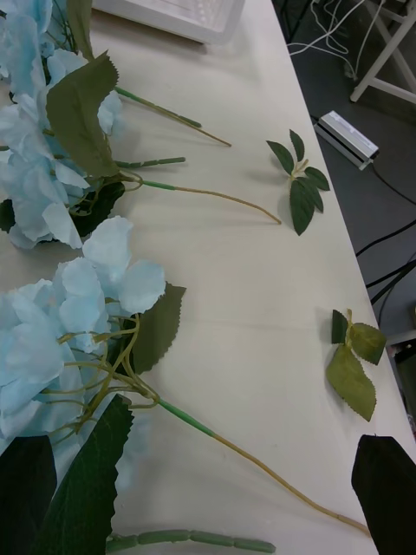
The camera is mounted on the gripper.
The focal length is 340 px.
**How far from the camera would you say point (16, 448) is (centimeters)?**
approx. 9.5 centimeters

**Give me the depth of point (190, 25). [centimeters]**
approx. 51.4 centimeters

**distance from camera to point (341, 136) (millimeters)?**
approx. 1999 millimeters

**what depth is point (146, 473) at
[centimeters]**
approx. 23.2 centimeters

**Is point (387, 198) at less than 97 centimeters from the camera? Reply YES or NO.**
NO

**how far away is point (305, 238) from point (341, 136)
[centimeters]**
approx. 190.4 centimeters

